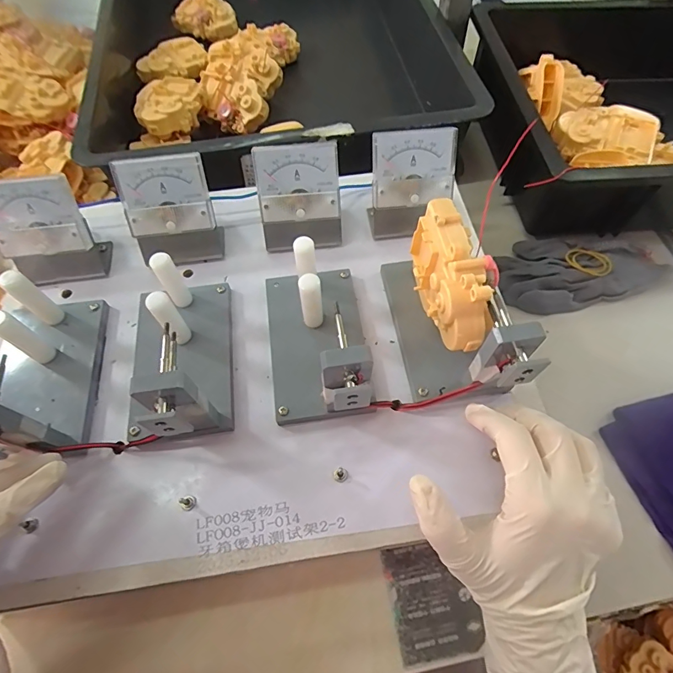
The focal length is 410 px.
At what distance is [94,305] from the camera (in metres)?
0.314

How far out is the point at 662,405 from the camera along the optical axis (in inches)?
13.81

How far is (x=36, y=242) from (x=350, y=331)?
0.777 ft

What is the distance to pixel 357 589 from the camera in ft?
0.978

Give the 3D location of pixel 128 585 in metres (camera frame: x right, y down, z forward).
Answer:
(-0.119, 0.142, 0.237)

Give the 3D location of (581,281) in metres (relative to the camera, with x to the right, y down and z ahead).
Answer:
(0.237, -0.053, 0.401)

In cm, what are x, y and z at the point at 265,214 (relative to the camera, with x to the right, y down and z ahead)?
(-5.6, -9.5, 32.3)

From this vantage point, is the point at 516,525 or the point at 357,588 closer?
the point at 516,525

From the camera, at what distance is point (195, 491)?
0.263 meters

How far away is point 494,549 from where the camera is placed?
0.732 feet

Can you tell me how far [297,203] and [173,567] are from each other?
260 mm

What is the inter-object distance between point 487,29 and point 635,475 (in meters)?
0.491

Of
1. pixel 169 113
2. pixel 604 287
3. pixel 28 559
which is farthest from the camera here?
pixel 169 113

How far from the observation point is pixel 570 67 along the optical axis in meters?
0.536

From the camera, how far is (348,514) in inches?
10.05

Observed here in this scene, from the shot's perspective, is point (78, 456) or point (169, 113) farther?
point (169, 113)

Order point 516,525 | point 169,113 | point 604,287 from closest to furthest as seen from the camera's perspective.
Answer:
point 516,525
point 604,287
point 169,113

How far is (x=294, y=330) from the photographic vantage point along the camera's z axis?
1.005 ft

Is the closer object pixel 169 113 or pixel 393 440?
pixel 393 440

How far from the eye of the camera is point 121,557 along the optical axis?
9.70 inches

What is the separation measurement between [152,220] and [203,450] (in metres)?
0.176

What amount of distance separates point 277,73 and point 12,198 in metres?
0.380

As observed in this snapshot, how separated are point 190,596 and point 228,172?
36.6 centimetres
